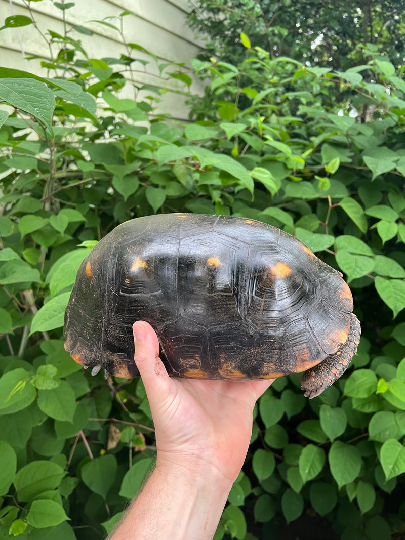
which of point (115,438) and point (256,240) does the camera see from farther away point (115,438)
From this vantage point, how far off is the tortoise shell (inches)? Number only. 13.7
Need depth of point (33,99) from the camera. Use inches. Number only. 9.5
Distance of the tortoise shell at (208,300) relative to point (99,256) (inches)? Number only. 4.1
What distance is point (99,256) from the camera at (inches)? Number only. 14.5
